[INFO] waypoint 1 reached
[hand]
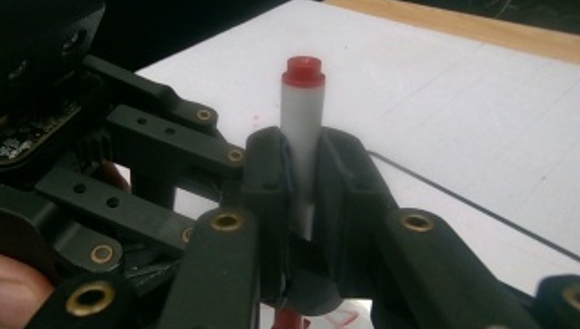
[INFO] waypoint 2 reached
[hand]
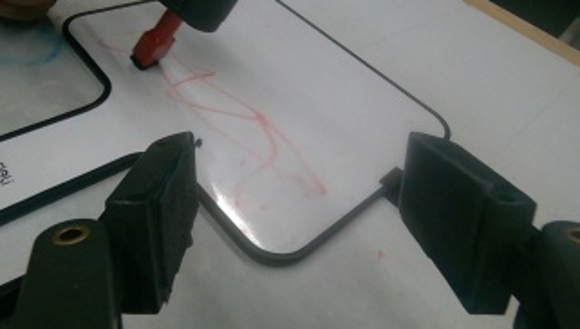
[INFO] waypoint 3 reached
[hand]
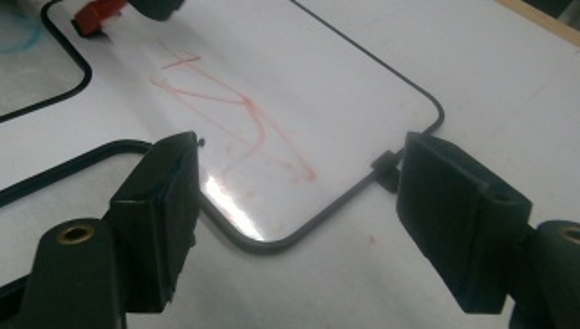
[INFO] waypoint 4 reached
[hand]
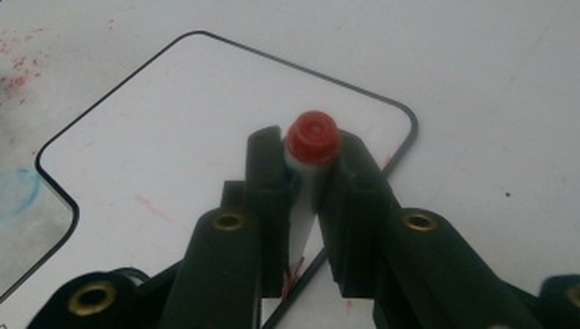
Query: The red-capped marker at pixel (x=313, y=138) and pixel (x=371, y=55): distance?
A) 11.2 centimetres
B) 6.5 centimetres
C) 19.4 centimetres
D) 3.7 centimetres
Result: C) 19.4 centimetres
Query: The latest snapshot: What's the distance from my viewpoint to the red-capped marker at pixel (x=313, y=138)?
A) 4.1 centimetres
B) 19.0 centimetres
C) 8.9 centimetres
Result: C) 8.9 centimetres
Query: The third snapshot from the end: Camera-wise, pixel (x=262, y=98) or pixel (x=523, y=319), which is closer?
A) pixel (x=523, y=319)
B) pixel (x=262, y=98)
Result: A) pixel (x=523, y=319)
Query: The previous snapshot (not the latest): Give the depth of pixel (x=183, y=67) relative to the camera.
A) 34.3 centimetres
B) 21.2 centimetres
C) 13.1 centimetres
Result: B) 21.2 centimetres
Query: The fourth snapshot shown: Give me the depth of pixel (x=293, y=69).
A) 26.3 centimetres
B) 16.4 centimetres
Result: A) 26.3 centimetres
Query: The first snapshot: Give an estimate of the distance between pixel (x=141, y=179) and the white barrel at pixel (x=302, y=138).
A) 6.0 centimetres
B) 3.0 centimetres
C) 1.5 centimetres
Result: A) 6.0 centimetres
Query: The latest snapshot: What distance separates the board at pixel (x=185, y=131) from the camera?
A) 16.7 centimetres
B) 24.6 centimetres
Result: B) 24.6 centimetres
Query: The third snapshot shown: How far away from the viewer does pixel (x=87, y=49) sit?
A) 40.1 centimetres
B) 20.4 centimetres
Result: B) 20.4 centimetres
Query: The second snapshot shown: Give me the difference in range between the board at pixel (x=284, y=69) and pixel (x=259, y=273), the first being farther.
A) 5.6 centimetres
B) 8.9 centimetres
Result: B) 8.9 centimetres
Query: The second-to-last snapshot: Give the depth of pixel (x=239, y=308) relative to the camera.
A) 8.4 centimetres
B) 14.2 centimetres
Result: B) 14.2 centimetres
